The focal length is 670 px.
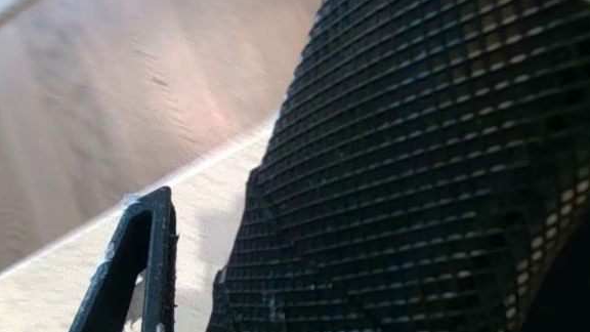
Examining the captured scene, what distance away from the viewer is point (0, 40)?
5.646 ft

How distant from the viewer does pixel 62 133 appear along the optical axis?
5.116 feet

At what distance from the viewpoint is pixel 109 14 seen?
165.0 centimetres

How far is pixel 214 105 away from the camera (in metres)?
1.480

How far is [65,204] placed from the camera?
1486mm

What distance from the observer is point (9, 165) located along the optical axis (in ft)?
5.139

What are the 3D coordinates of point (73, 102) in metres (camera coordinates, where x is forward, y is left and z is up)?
(1.582, 0.551, 0.158)

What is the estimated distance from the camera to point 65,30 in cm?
167.1

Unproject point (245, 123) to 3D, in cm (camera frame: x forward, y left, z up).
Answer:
(143.8, 11.5, 9.1)

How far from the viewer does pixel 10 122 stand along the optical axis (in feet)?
5.290

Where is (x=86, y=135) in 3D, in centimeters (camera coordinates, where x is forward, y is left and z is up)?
(154.0, 50.6, 7.5)

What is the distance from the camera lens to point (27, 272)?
437 mm
